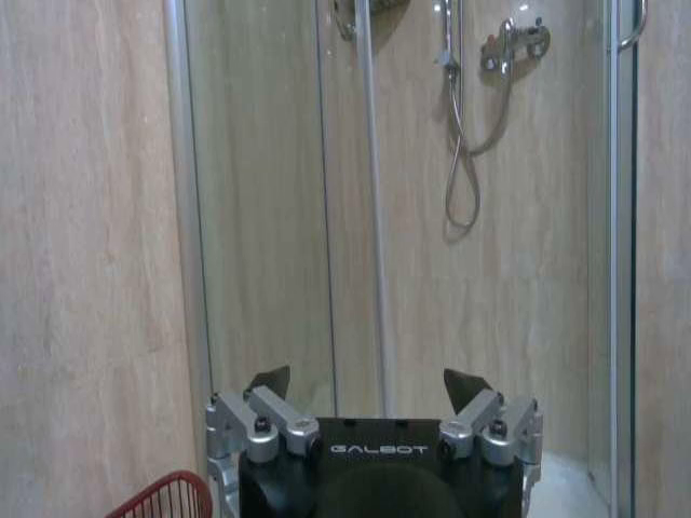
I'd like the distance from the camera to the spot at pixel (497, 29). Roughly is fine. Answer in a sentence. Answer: The estimated depth of the spot at pixel (497, 29) from the camera is 122 cm.
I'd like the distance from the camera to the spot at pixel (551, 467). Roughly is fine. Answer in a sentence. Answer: The estimated depth of the spot at pixel (551, 467) from the camera is 113 cm.
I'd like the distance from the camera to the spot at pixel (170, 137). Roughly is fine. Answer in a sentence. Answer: The estimated depth of the spot at pixel (170, 137) from the camera is 78 cm.
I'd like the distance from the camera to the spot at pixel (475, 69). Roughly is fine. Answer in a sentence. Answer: The estimated depth of the spot at pixel (475, 69) from the camera is 125 cm.
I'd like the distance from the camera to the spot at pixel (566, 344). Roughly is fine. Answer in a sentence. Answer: The estimated depth of the spot at pixel (566, 344) from the camera is 113 cm.
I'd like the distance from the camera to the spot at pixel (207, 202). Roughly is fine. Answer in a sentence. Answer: The estimated depth of the spot at pixel (207, 202) from the camera is 79 cm.
